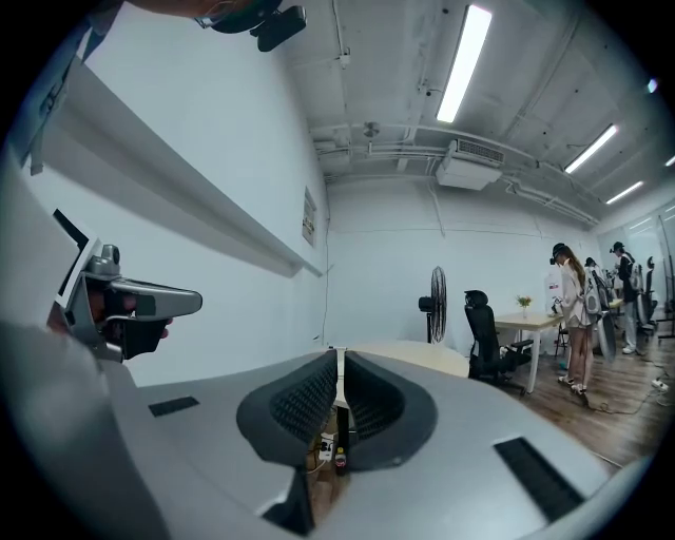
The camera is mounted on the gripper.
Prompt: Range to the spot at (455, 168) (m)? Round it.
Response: Roughly 1.8 m

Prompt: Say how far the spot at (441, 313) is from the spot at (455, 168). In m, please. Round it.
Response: Roughly 2.1 m

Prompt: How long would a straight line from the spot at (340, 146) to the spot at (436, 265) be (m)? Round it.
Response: Roughly 2.2 m

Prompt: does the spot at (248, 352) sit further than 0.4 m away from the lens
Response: Yes

